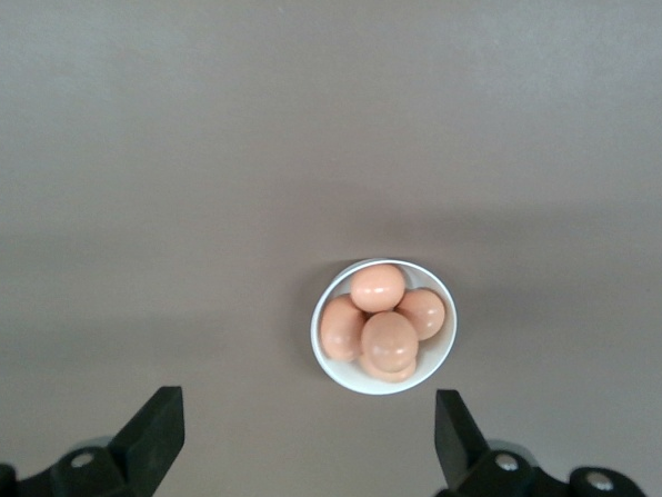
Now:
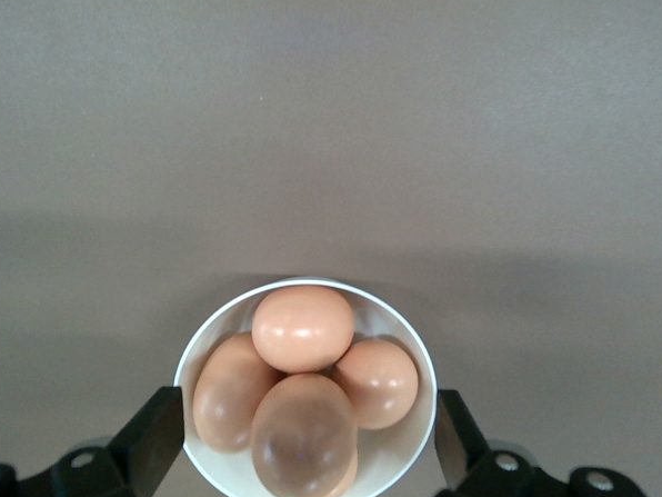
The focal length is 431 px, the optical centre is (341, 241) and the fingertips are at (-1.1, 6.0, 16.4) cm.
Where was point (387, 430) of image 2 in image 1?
[429, 340]
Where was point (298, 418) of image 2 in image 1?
[387, 332]
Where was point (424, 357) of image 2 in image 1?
[447, 296]
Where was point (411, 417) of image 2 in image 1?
[443, 330]
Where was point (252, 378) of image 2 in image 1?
[353, 319]
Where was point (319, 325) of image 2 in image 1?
[387, 285]
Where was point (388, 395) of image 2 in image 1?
[428, 319]
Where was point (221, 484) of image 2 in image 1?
[341, 379]
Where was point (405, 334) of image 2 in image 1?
[434, 284]
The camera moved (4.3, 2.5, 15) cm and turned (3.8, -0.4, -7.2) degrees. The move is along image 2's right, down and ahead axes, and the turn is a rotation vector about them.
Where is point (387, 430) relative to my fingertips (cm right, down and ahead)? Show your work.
Match in image 1: (429, 340)
Lens distortion: small
With the camera's turn undone = (429, 340) rotated by (-3.8, 0.4, 7.2) degrees = (419, 381)
Parallax in y = 381 - 430 = -49 px
Pixels from centre = 381 - 241 = 140 px
Depth = (focal length × move down - pixels from centre × move ahead) / parallax = (431 × 2.5 - 140 × 15) / (-49) = (1077.5 - 2100) / (-49) = -1022.5 / (-49) = 20.9 cm
Right of the camera = (x - centre x) × depth / focal length = (387 - 341) × 20.9 / 431 = 2.2 cm
Down from the camera = (y - centre y) × depth / focal length = (430 - 241) × 20.9 / 431 = 9.2 cm
From the fingertips = (right, down, depth) - fingertips = (2.2, 9.2, 20.9) - (-1.1, 6.0, 16.4) = (3.3, 3.2, 4.5) cm
Between the fingers? no
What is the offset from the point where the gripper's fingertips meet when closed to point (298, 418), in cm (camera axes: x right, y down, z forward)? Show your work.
Match in image 1: (387, 332)
Lens distortion: small
With the camera's turn undone = (387, 332) rotated by (-3.8, 0.4, 7.2) degrees = (377, 368)
Parallax in x = 377 - 298 = 79 px
Pixels from centre = 377 - 341 = 36 px
Depth = (focal length × move right - pixels from centre × move ahead) / parallax = (431 × 4.3 - 36 × 15) / 79 = (1853.3 - 540) / 79 = 1313.3 / 79 = 16.6 cm
Right of the camera = (x - centre x) × depth / focal length = (298 - 341) × 16.6 / 431 = -1.7 cm
Down from the camera = (y - centre y) × depth / focal length = (418 - 241) × 16.6 / 431 = 6.8 cm
From the fingertips = (right, down, depth) - fingertips = (-1.7, 6.8, 16.6) - (-1.1, 6.0, 16.4) = (-0.6, 0.8, 0.2) cm
Between the fingers? yes
